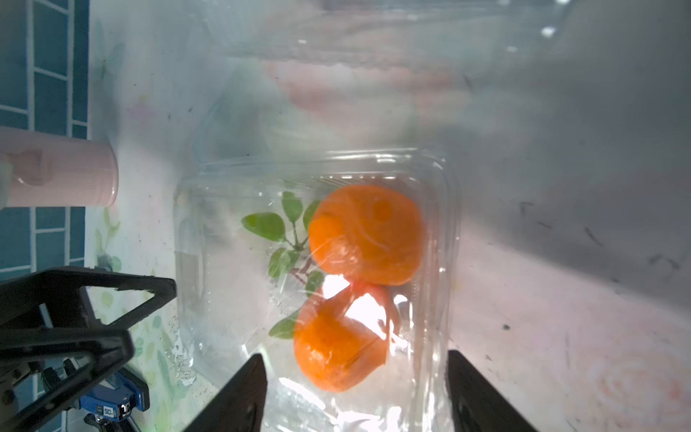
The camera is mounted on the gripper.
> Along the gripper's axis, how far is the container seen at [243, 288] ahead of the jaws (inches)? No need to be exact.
Approximately 5 inches.
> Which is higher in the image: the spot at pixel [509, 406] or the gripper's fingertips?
In the image, the gripper's fingertips appear higher than the spot at pixel [509, 406].
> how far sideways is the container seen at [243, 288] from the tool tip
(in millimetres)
Just about 106 millimetres left.
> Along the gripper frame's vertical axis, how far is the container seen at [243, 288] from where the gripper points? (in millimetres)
Go 75 millimetres down.
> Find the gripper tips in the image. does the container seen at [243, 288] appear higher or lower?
In the image, the container seen at [243, 288] appears higher than the gripper tips.
